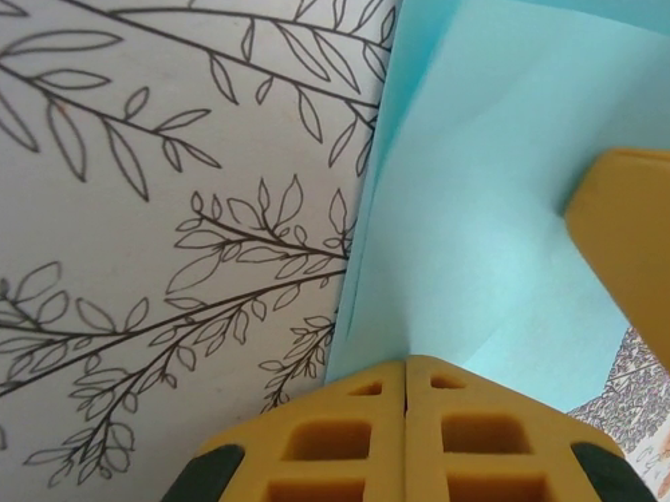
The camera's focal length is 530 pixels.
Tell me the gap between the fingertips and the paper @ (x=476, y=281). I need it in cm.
Around 2.2 cm, I'd say.
